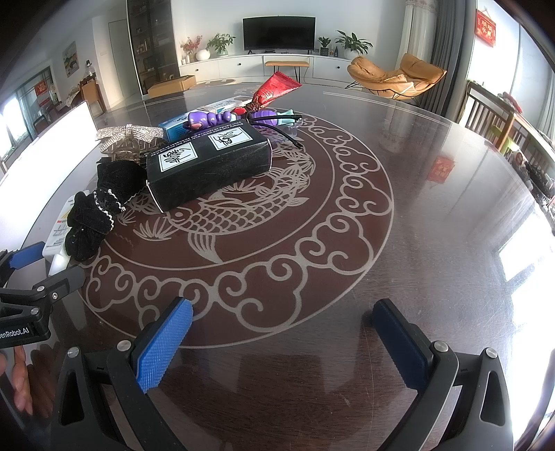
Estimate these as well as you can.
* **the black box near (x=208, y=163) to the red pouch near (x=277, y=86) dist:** 18 centimeters
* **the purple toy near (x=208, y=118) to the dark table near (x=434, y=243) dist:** 25 centimeters
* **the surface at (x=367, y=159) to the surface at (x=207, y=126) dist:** 18 centimeters
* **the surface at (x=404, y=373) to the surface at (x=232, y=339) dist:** 9 centimeters
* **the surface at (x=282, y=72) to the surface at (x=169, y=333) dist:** 282 centimeters
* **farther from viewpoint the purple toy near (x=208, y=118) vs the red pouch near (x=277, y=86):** the red pouch
